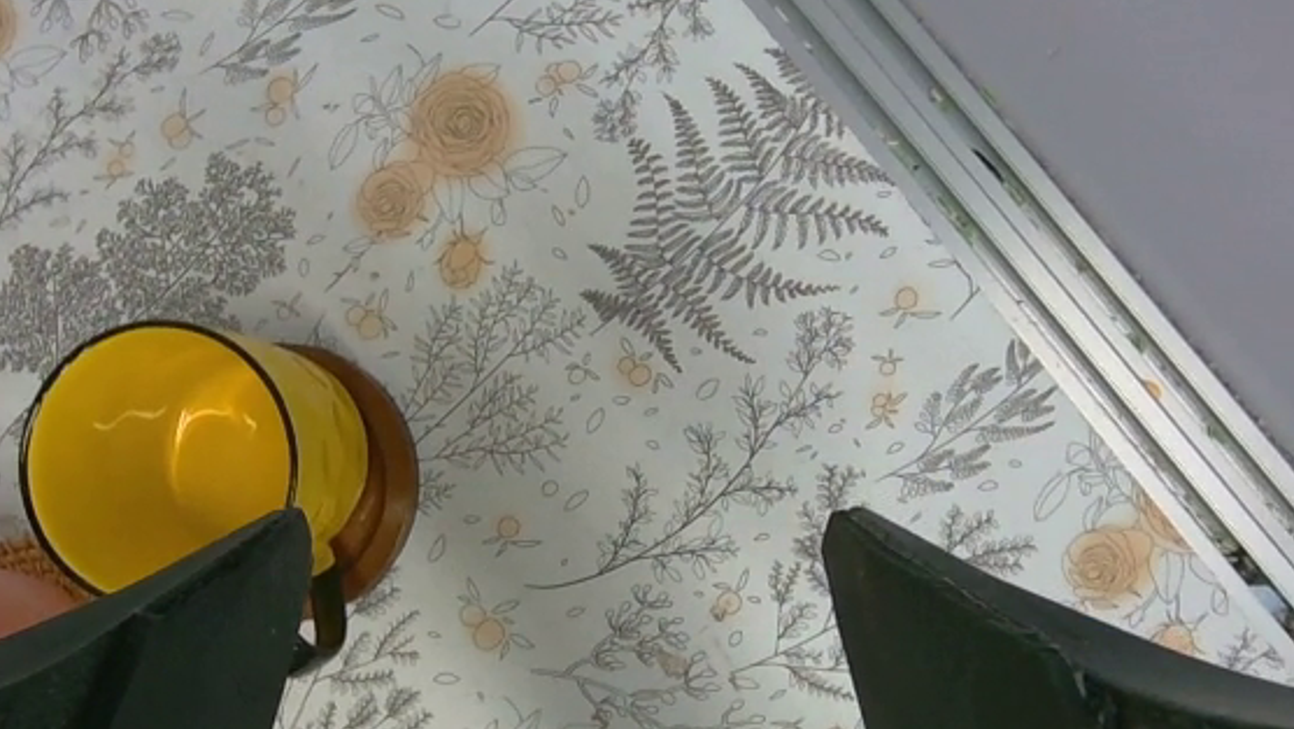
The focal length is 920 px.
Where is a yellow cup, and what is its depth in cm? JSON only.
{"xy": [173, 432], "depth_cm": 34.7}
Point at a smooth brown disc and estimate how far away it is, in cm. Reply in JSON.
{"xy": [368, 546], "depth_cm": 35.0}
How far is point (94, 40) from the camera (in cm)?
38.2
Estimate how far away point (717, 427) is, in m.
0.352
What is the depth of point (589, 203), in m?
0.360
